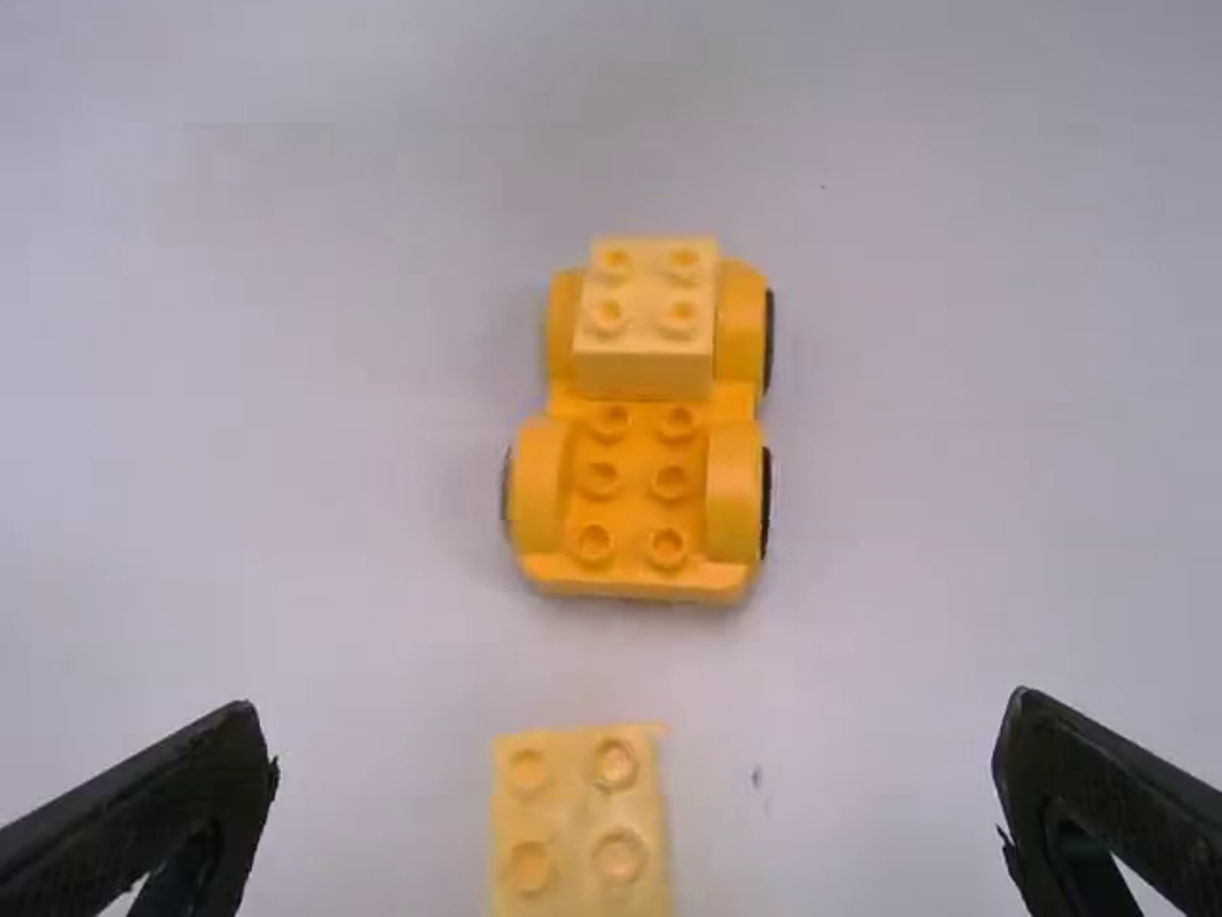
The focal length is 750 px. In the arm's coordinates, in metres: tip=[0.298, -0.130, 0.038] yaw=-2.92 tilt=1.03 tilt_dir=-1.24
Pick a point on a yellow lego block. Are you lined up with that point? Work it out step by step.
Yellow lego block: pixel (579, 810)
Spot straight below the gripper: (697, 818)
Gap right in the image ≈ -0.021 m
Gap up in the image ≈ -0.001 m
Image right, in the arm's axes = (cos(yaw), sin(yaw)) = (cos(-2.92), sin(-2.92)) = (-0.976, -0.220)
Image up, in the arm's axes = (-sin(yaw), cos(yaw)) = (0.220, -0.976)
Move = gap right × image right + gap up × image up = -0.021 × (-0.976, -0.220) + (-0.001) × (0.220, -0.976) = (0.020, 0.006) m
Target = tip + move = (0.298, -0.130) + (0.020, 0.006) = (0.318, -0.124) m
Distance to move = √(0.020² + 0.006²) = 0.021 m
Lined up (within 0.02 m)? 0.021 ≥ 0.02, so no
